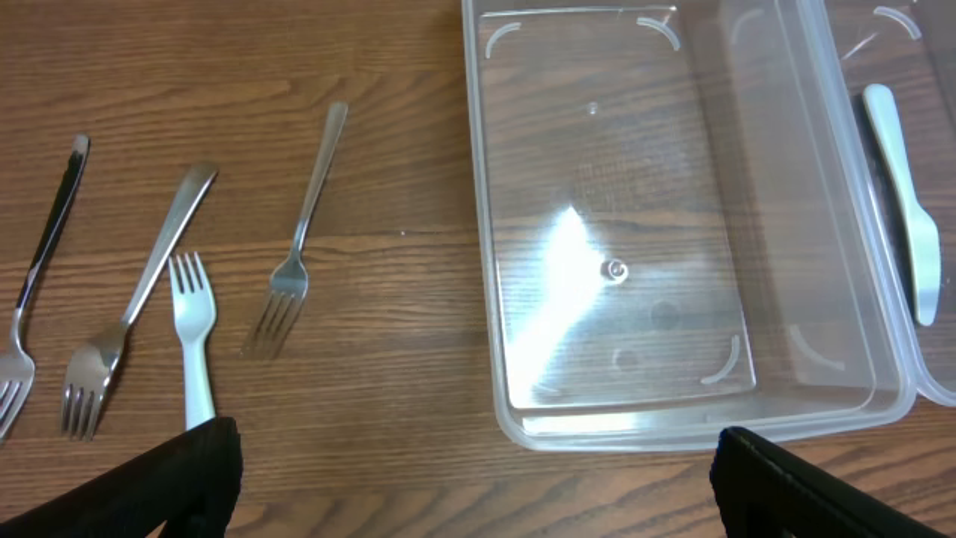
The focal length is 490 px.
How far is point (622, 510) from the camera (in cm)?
28.2
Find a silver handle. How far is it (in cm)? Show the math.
Location: (200, 174)
Opposite edges: (131, 299), (207, 163)
Apparent size = √((207 − 131)² + (299 − 163)²) = 156 px
True size ≈ 10.0 cm
Distance = focal length × true size / apparent size = 490 × 10.0 / 156 = 31.4 cm
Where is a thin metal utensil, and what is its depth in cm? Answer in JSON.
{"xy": [277, 316], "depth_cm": 30.5}
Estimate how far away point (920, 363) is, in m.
0.21
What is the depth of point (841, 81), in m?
0.24
